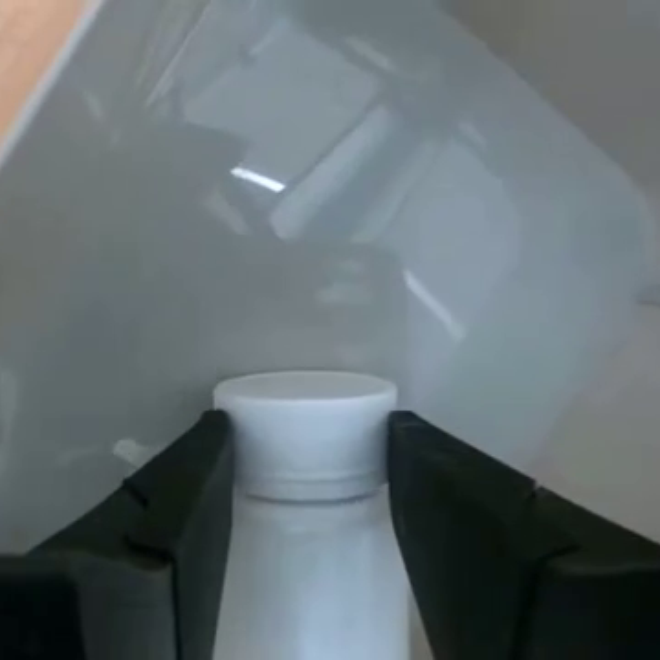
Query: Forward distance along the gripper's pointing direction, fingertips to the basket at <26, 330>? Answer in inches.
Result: About 0.7 in.
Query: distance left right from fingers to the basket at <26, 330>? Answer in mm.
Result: Left: 56 mm.
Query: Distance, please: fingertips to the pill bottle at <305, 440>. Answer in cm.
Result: About 1.3 cm.
